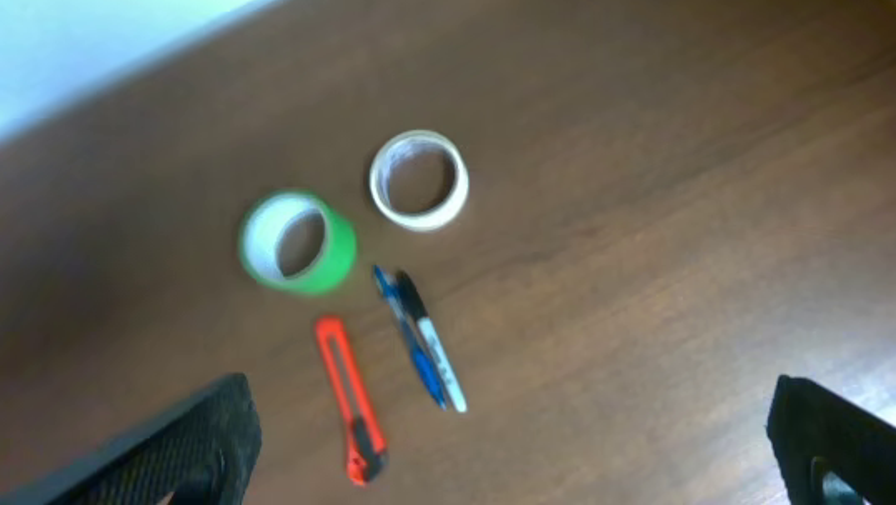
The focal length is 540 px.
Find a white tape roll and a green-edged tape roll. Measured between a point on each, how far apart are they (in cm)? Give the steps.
White tape roll: pixel (417, 140), depth ≈ 53.3 cm
Green-edged tape roll: pixel (283, 207), depth ≈ 51.2 cm
Difference across the image ≈ 13.9 cm
Depth difference = 53.3 − 51.2 = 2.1 cm
Total distance = √(difference across the image² + depth difference²) = √(13.9² + 2.1²) = 14.1 cm
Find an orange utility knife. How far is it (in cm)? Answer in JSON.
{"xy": [365, 452], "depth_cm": 46.1}
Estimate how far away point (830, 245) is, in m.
0.479
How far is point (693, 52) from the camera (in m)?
0.548
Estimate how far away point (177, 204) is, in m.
0.562
